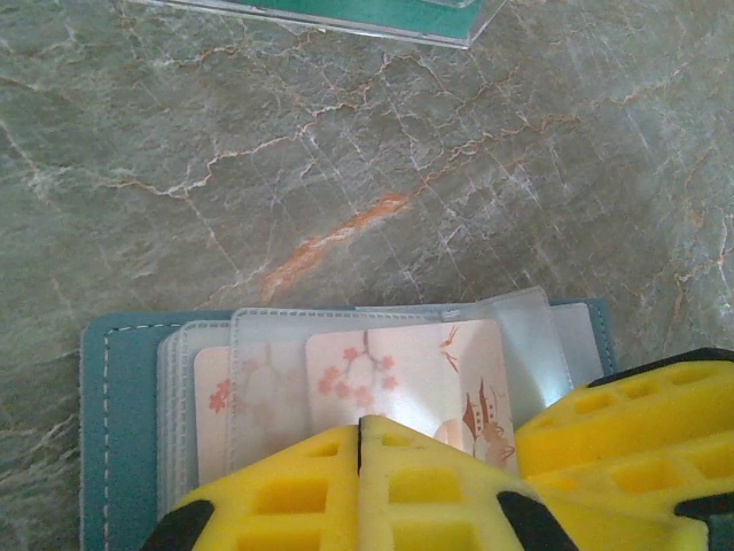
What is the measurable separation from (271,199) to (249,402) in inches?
1.98

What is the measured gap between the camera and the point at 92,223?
0.300 feet

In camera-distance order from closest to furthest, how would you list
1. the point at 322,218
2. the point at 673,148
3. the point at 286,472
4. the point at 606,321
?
1. the point at 286,472
2. the point at 322,218
3. the point at 606,321
4. the point at 673,148

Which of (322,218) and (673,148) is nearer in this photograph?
(322,218)

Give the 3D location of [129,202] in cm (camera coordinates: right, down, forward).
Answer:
(-5.0, -1.6, 9.6)

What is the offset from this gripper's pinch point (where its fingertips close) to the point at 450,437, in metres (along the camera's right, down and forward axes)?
(0.020, 0.004, 0.014)

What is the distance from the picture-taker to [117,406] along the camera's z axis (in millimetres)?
84

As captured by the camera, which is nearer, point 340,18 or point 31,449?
point 31,449

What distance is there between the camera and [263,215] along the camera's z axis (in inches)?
4.36

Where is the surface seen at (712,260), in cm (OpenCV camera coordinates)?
(18.1, -0.9, 23.0)

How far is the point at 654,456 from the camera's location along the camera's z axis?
8.8cm

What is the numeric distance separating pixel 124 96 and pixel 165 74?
0.01 m

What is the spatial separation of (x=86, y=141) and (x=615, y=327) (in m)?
0.18

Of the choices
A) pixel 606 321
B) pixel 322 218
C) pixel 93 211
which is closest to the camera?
pixel 93 211

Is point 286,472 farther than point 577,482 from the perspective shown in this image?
No

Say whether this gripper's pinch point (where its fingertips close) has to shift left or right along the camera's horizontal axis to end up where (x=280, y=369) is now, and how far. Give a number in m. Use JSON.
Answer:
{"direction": "left", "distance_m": 0.018}

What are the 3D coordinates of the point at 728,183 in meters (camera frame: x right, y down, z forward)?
(0.216, -0.055, 0.263)

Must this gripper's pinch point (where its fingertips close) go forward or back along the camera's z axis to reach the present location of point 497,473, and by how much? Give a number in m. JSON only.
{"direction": "back", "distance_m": 0.026}

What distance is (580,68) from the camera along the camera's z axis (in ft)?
0.68

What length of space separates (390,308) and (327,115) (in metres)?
0.06

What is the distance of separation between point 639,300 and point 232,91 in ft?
0.57

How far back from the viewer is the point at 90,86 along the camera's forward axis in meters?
0.10

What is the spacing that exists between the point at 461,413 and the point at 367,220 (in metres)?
0.06

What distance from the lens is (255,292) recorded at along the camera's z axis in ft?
0.34

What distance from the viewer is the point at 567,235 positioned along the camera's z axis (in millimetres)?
171

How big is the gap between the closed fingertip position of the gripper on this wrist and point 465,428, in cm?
2.9

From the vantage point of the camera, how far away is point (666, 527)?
70 millimetres
